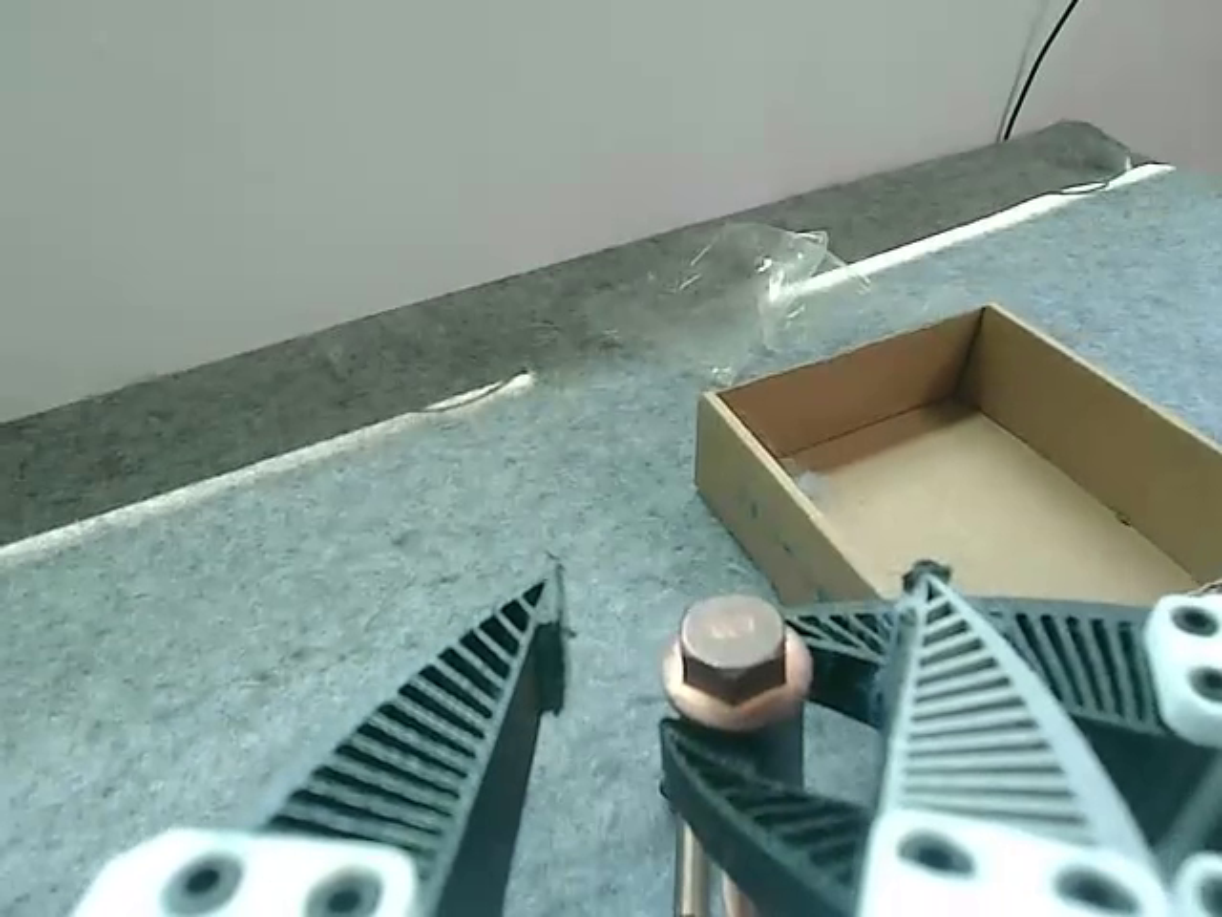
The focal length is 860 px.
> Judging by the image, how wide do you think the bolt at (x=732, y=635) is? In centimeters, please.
Around 1.4 centimeters
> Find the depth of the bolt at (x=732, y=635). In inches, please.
Around 4.6 inches
